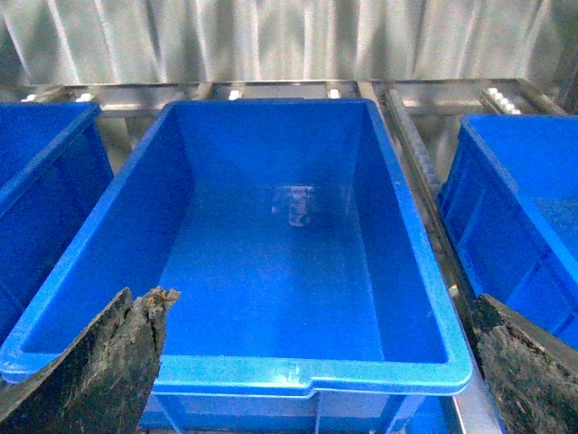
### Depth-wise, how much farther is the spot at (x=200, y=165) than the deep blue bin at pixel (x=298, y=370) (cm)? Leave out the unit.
46.2

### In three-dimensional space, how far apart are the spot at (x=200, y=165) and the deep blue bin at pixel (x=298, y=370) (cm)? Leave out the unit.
53.9

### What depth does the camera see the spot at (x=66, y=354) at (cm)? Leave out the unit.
7.3

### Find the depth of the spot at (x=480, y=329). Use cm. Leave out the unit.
9.8

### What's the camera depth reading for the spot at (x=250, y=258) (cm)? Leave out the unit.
57.6

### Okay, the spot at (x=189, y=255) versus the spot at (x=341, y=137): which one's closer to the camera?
spot at (x=189, y=255)

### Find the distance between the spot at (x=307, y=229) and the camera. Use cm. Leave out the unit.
62.9

